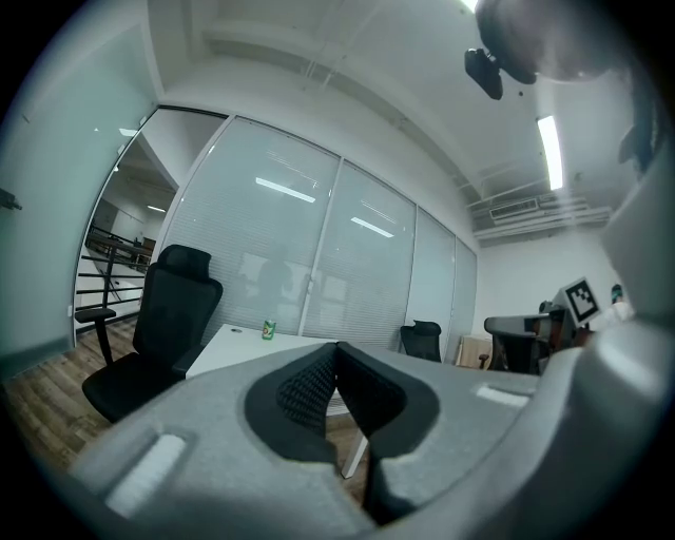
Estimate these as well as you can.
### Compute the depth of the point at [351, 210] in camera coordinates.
138 centimetres

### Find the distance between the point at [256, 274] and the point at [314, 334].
61 centimetres

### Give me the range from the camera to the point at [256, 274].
101 centimetres

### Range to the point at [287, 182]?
114 centimetres

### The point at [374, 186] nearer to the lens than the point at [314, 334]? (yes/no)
No

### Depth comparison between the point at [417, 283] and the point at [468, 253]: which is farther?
The point at [468, 253]

